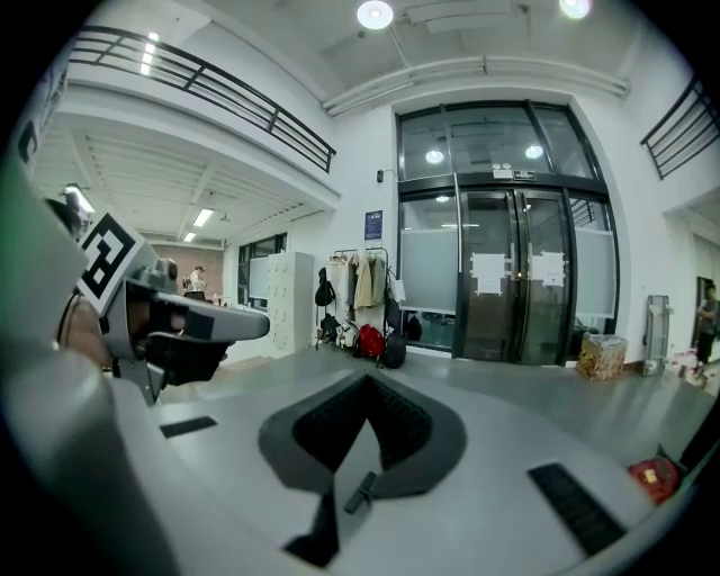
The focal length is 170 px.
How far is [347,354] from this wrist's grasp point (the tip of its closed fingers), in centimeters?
252.3

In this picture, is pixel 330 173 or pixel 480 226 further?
pixel 330 173

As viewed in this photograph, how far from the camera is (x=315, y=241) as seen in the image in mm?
3220

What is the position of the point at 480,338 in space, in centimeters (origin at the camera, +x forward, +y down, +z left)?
(213.1, 78.3, -167.3)

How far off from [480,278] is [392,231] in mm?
1476

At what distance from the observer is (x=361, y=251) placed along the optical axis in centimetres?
240.8

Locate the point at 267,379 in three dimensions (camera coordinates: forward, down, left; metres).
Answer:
(1.542, 1.030, 1.059)

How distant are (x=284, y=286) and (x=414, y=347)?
8.233 ft

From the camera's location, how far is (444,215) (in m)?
2.423

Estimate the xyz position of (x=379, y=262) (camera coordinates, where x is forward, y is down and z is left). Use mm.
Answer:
(2187, -280, -185)

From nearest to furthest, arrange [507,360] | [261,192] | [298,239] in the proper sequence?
[507,360], [261,192], [298,239]

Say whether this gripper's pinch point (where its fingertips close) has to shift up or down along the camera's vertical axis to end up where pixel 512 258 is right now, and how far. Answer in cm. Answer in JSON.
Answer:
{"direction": "up", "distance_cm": 41.8}

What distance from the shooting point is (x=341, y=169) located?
296.8cm

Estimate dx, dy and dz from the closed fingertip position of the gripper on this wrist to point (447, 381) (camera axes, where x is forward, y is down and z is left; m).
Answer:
(1.542, 1.045, -0.923)

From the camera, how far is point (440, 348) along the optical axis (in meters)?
2.388

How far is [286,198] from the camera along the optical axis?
119.14 inches

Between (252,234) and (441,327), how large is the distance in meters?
5.600

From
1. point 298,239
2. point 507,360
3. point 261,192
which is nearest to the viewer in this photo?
point 507,360

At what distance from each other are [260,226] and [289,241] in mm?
1559

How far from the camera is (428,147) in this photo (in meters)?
2.498

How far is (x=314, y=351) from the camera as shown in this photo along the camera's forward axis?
244.3cm

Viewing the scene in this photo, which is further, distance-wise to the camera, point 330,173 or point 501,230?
point 330,173

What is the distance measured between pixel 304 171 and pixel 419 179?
182.5 cm

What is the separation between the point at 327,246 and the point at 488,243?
2646 millimetres

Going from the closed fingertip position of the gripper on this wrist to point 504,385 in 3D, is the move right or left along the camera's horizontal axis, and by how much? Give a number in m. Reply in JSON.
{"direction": "right", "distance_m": 1.559}

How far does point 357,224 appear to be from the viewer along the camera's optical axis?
9.030 ft
